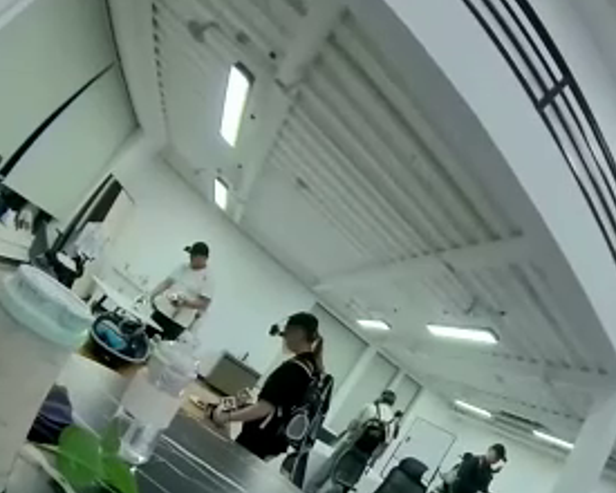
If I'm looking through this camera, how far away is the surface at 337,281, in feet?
17.5 feet
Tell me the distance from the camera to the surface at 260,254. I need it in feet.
20.6 feet
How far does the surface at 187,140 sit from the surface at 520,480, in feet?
22.3 feet
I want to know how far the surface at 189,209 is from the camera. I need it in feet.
20.1 feet
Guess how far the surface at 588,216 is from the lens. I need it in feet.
5.6 feet
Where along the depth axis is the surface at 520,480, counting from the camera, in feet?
10.5 feet
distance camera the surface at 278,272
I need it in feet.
20.6 feet
